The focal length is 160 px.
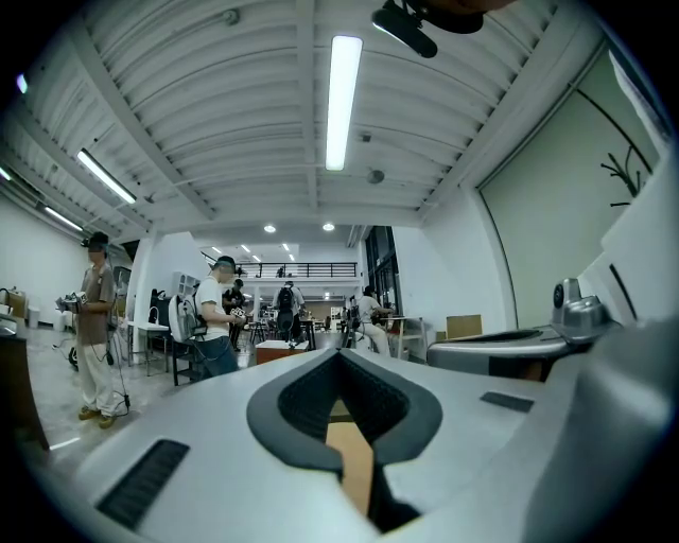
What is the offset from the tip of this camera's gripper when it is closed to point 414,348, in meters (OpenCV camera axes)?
(1.392, 1.366, 2.453)

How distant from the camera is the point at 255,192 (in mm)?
2138

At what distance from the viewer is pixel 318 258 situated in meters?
5.05

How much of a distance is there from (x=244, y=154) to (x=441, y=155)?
237.3 centimetres

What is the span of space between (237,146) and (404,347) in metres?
3.63

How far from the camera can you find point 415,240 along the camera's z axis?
2959 millimetres

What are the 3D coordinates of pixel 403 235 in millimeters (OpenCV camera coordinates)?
(1510, -775, 3422)

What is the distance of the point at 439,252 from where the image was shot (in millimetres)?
2267

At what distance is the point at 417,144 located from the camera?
1440 millimetres

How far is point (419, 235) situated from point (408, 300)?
1373 millimetres

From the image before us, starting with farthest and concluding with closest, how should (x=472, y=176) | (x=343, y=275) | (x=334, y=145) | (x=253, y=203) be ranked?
(x=343, y=275)
(x=253, y=203)
(x=472, y=176)
(x=334, y=145)

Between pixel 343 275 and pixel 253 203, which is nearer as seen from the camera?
pixel 253 203

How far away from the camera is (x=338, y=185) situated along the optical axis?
2123 millimetres

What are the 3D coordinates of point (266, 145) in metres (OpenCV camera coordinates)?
(-0.770, -1.373, 1.420)

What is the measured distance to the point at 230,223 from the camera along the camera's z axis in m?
2.44

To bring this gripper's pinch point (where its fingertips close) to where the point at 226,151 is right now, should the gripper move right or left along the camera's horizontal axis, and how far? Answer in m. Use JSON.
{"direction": "left", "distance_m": 1.275}

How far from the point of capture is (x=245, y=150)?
1417 millimetres

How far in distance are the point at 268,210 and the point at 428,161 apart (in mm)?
2436

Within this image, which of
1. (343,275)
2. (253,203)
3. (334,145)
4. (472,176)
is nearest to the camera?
(334,145)

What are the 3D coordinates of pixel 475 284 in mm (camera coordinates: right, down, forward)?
(1694, 179, 1590)

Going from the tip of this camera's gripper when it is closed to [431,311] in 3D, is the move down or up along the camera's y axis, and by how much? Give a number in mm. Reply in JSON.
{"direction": "down", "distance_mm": 654}

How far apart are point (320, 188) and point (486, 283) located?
8.112ft

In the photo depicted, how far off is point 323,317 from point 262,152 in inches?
182.06

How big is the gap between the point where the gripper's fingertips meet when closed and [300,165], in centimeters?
186.4

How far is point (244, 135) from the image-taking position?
124.1cm

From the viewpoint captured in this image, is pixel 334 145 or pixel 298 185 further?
pixel 298 185
